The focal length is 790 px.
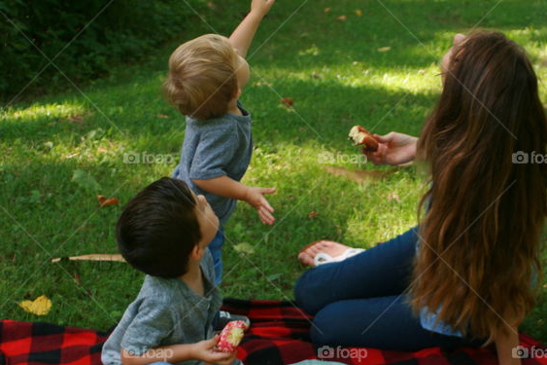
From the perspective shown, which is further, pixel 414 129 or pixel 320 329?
pixel 414 129

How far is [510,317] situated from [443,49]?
431cm

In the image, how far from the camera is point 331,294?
3.48 meters

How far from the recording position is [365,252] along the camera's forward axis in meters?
3.47

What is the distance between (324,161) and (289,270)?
1155 millimetres

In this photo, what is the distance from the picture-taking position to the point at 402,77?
6260 mm

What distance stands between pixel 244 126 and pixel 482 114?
1.05 meters

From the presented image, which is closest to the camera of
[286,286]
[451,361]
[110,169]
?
[451,361]

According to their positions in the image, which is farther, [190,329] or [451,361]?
[451,361]

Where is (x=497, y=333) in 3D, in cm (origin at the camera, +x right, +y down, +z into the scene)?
(85, 57, 295)

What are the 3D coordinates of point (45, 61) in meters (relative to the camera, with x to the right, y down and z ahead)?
(-1.83, -0.97, 6.48)

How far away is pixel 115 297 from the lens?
3609 millimetres

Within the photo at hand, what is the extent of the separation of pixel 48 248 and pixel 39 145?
4.22 ft

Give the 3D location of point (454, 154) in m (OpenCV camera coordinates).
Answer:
(0.63, -0.10, 2.74)

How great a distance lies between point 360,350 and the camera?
3307mm

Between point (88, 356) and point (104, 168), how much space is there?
1.74 m

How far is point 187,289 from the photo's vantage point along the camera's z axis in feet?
8.53

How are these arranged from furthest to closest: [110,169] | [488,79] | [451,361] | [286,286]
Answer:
[110,169] > [286,286] > [451,361] > [488,79]

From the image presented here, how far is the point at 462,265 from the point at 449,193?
0.29m

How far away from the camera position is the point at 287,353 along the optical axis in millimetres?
3287

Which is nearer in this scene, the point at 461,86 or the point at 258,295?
the point at 461,86

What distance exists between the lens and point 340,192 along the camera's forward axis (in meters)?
4.57

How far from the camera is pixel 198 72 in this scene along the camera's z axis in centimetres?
310
